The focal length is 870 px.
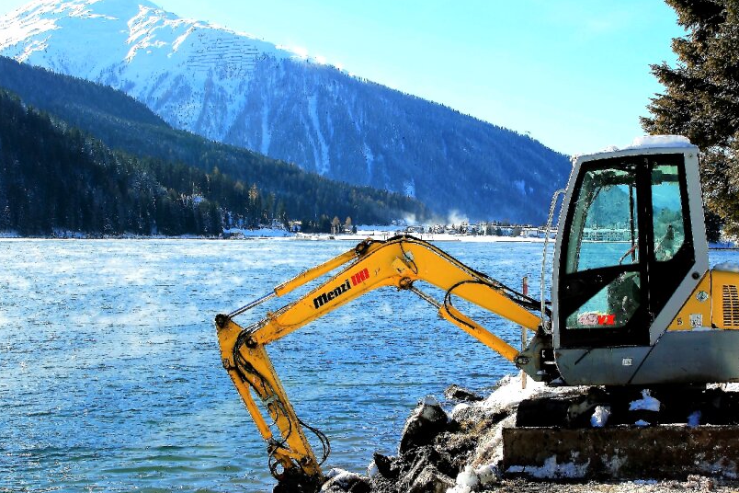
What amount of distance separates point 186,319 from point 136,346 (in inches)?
340

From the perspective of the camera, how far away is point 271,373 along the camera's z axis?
11.2 meters

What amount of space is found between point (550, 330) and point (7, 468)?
10126mm

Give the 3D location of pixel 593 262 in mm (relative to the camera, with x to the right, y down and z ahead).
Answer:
(2353, 170, 9196)

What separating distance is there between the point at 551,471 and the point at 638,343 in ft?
5.31

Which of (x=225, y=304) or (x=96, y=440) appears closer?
(x=96, y=440)

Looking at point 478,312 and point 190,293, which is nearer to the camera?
point 478,312

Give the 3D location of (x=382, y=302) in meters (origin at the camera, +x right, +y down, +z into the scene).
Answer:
(0.78, 3.25, 50.99)

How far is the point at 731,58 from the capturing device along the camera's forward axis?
1967cm

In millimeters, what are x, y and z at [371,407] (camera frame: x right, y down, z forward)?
(53, 3778, 20374)

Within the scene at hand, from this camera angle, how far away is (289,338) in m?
33.1

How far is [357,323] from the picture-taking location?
38.8m

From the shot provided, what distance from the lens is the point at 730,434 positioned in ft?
28.9

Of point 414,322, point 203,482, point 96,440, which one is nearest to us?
point 203,482

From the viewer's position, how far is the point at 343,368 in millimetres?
26090

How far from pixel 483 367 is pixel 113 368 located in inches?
441

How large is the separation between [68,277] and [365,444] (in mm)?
53851

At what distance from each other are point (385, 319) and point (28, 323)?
51.7 feet

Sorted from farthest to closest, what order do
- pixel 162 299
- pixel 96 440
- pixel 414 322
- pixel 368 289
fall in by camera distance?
pixel 162 299, pixel 414 322, pixel 96 440, pixel 368 289

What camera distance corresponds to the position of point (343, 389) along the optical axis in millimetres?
22604

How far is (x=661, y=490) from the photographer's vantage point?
8.44 m

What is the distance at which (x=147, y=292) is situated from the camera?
176 feet

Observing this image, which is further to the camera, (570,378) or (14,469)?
(14,469)
